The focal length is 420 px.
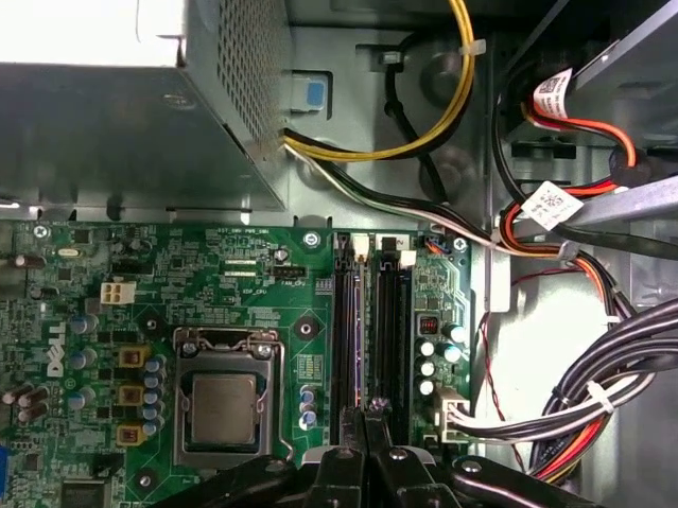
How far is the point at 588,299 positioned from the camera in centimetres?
22.3

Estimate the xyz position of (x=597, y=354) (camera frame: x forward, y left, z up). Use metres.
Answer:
(0.158, -0.098, -0.038)

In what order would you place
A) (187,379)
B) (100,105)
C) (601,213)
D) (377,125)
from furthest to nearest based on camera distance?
(377,125)
(187,379)
(601,213)
(100,105)

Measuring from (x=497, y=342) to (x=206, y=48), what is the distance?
0.648 ft

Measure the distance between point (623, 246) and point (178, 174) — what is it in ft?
0.502

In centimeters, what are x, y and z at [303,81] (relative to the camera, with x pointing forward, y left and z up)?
(22.2, 1.9, 9.1)

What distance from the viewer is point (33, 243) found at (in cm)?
20.5

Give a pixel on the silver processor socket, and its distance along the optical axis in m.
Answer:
(224, 402), 0.196 m

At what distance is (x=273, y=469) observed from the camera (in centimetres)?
9.3

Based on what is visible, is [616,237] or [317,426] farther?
[317,426]

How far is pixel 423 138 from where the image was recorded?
168 mm

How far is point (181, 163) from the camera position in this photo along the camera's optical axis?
0.415 feet

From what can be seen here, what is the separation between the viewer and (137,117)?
88 mm

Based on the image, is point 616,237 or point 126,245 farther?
point 126,245

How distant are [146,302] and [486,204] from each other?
17.8 centimetres

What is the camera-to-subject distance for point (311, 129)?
22.2cm

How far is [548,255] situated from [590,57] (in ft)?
0.263

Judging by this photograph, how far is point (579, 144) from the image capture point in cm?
21.6
